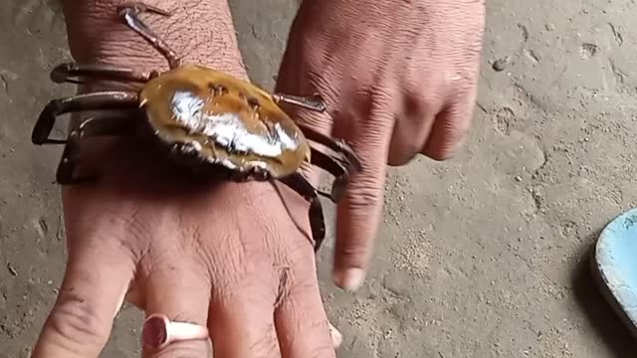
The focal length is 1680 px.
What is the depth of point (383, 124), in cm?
61.8
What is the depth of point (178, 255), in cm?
55.5
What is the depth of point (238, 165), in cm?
54.4
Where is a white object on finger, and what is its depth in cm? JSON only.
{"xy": [169, 332], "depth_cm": 53.4}
